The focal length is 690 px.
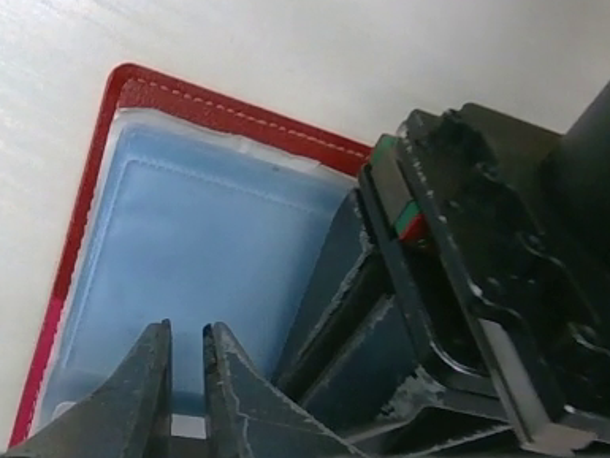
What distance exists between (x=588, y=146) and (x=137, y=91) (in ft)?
0.314

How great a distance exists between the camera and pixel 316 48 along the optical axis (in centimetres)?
18.1

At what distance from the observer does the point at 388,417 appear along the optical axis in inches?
4.96

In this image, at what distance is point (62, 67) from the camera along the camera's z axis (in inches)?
5.98

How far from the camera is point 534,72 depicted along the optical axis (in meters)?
0.216

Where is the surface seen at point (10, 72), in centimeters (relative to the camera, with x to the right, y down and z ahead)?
(-6.6, -3.5, 14.7)

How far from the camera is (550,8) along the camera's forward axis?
21.5 centimetres

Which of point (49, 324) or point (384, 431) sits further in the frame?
point (49, 324)

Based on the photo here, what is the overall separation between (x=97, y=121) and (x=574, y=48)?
0.478ft

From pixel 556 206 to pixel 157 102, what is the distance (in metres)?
0.090

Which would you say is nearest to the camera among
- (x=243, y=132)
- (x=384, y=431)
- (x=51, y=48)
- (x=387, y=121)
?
(x=384, y=431)

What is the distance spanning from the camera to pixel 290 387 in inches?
6.37

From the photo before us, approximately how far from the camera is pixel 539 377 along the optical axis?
104 millimetres

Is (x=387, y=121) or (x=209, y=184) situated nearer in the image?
(x=209, y=184)

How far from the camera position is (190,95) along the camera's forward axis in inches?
6.56

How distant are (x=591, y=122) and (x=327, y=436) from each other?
0.079 meters

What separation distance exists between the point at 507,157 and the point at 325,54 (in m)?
0.063

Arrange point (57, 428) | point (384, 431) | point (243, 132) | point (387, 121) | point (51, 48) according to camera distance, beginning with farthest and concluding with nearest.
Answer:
point (387, 121) > point (243, 132) > point (51, 48) > point (384, 431) > point (57, 428)

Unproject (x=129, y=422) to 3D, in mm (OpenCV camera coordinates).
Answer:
(-23, 26, 87)

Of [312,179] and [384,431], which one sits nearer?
[384,431]

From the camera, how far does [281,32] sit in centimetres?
17.6

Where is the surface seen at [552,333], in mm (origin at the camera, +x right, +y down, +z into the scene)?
(37, 16, 110)

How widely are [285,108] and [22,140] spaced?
0.219 ft
